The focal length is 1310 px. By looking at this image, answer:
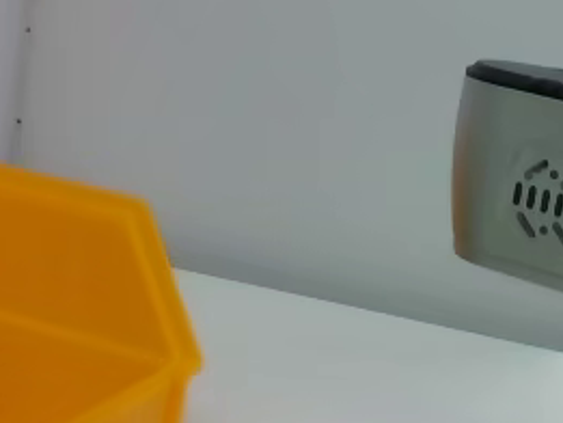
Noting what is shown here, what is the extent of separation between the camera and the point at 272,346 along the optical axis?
759 millimetres

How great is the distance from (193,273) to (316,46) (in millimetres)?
184

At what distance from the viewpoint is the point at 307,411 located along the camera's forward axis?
667 mm

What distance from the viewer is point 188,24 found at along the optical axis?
88.8 cm

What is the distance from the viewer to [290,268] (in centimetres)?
90.6

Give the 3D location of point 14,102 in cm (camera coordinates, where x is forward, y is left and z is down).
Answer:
(92.4, 18.3, -7.5)

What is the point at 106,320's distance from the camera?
1.785 ft

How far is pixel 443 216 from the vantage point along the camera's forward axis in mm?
866

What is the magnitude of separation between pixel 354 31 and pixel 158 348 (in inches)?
14.93

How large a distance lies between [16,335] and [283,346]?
0.23 meters

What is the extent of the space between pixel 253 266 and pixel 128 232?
1.242 feet

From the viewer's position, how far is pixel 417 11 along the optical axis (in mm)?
844

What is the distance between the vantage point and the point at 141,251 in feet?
1.76

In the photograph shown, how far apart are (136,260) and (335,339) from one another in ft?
0.89

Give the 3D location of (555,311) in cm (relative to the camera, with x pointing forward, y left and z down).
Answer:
(85.9, -18.1, 6.7)

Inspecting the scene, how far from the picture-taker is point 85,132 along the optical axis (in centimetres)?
92.6

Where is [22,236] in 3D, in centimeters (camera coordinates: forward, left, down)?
(55.4, 10.7, 1.0)

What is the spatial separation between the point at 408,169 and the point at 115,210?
36.2 cm
